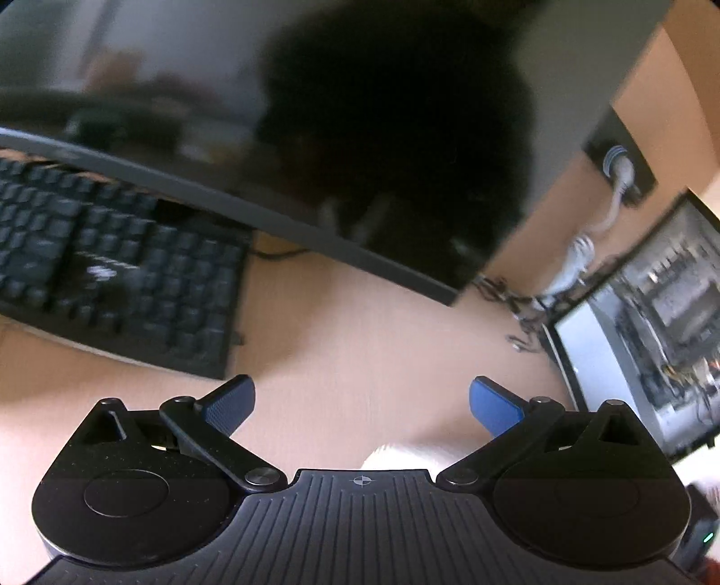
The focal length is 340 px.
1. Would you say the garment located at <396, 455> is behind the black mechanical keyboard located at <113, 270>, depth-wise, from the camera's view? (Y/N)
Y
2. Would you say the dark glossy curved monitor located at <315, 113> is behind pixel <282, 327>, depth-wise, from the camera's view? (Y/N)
N
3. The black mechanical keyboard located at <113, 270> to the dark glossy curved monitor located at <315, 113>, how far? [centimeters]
18.6 cm
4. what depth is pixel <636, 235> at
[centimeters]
49.5 cm
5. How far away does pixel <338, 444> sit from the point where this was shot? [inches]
10.3 in
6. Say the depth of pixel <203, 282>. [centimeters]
24.0 cm
